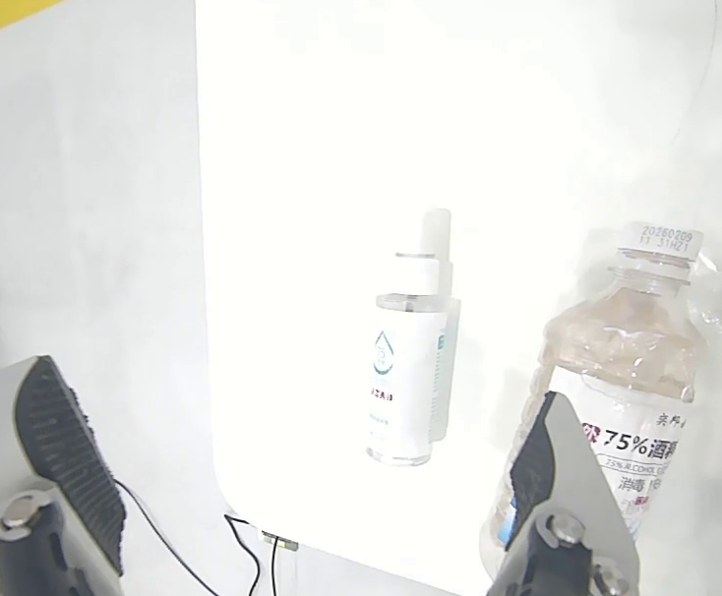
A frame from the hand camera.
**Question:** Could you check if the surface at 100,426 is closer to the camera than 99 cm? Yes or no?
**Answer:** No

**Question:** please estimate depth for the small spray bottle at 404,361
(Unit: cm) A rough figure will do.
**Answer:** 25 cm

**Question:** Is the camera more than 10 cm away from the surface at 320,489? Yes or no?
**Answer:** Yes

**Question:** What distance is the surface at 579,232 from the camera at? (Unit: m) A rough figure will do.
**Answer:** 0.25 m

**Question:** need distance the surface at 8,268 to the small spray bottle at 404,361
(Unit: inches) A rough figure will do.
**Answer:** 62 in

